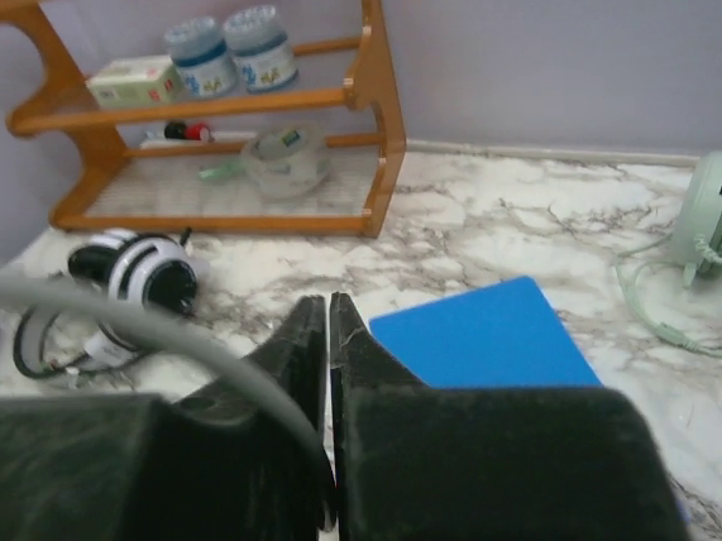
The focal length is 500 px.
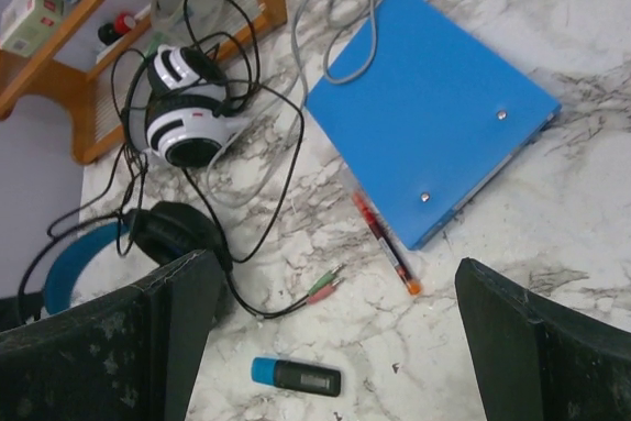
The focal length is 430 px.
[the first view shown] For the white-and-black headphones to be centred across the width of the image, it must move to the right.
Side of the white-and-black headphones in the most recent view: left.
